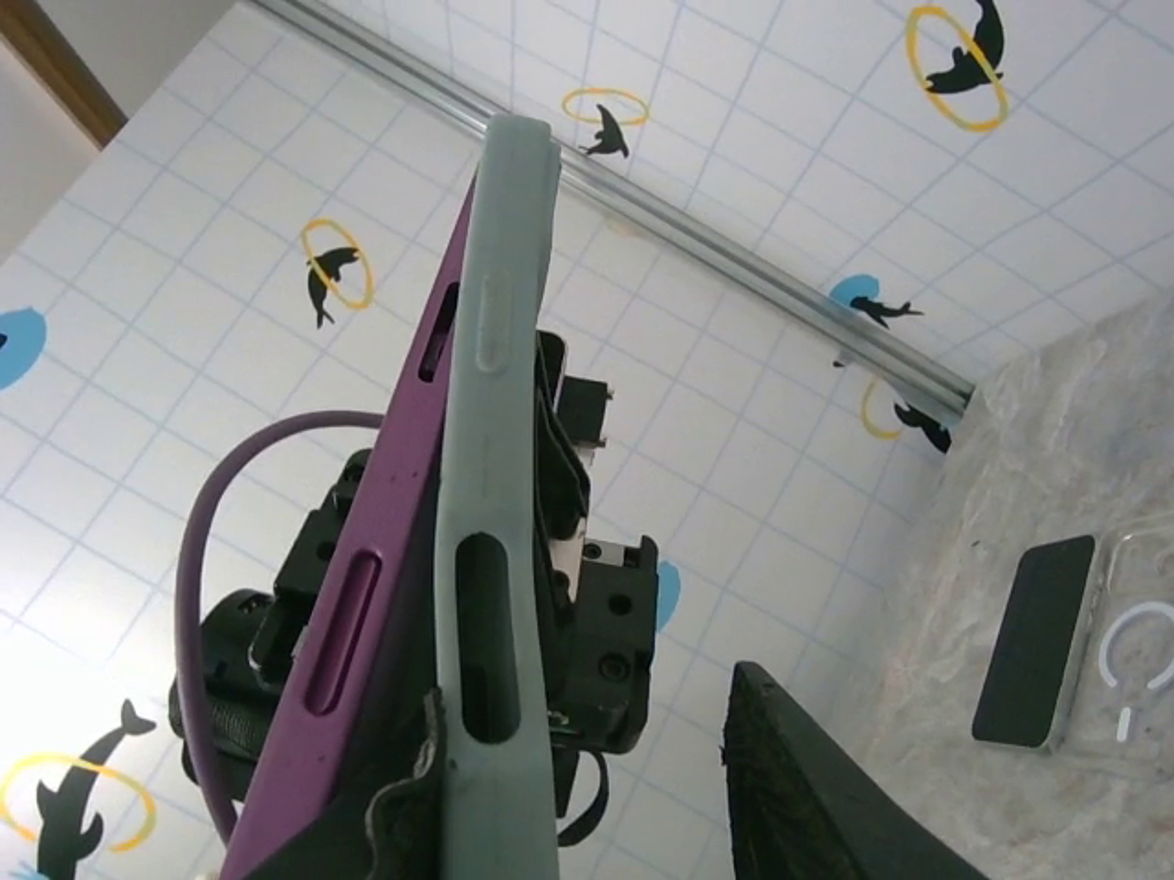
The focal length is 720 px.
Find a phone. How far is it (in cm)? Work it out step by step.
Pixel: (1030, 686)
Endpoints: (1011, 746), (1072, 538)
Apparent size = √((1072 − 1011)² + (746 − 538)²) = 217 px
Actual size ≈ 14.5 cm
Distance from the camera = focal length × actual size / apparent size = 720 × 14.5 / 217 = 48.1 cm
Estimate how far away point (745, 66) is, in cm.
59.4
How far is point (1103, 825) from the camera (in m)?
0.361
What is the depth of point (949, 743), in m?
0.499
